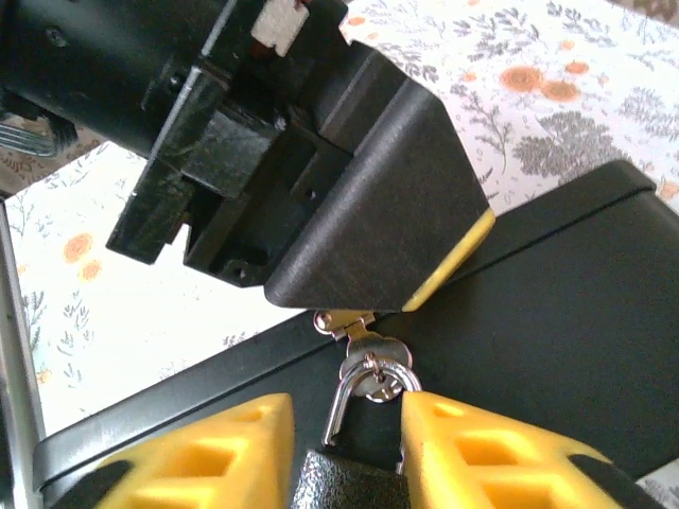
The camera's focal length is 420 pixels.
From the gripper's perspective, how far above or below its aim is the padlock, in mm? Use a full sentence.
The up/down offset of the padlock from the tool axis, in the end effector's frame, is 26 millimetres down.
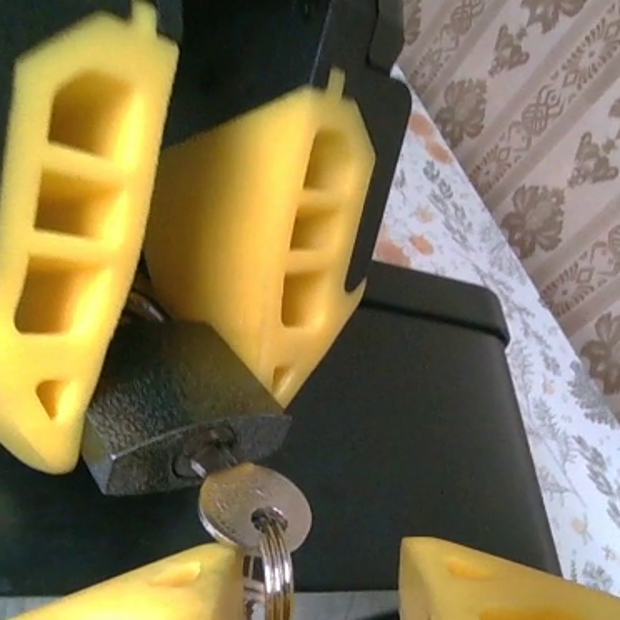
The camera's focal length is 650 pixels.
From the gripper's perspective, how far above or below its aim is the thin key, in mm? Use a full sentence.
The up/down offset of the thin key from the tool axis, in the end effector's frame, is 8 millimetres up.
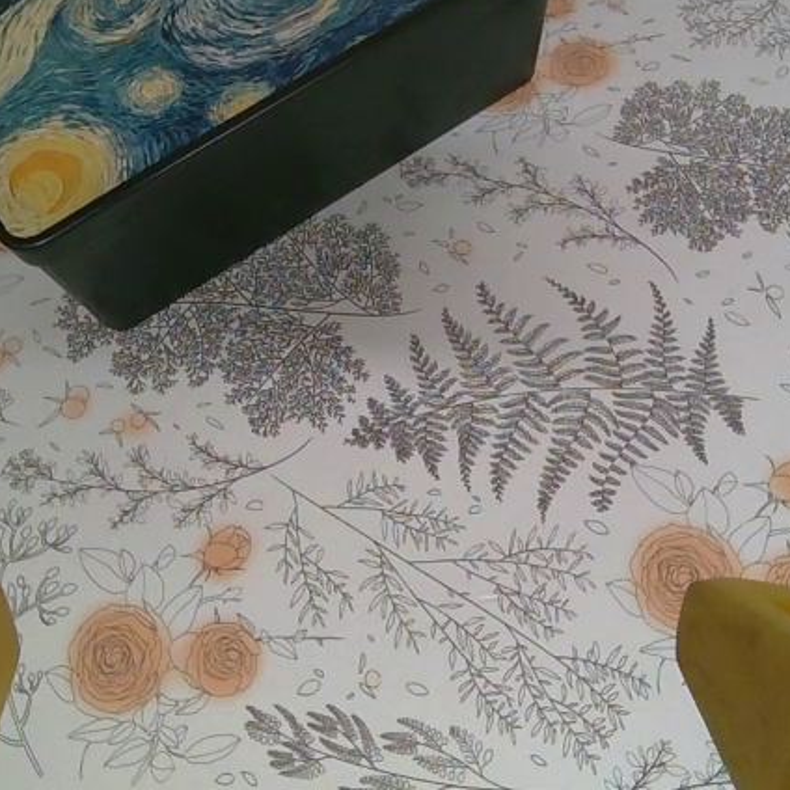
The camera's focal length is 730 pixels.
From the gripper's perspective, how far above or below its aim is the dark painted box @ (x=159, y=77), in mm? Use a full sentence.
The up/down offset of the dark painted box from the tool axis, in the end effector's frame, is 44 millimetres up.
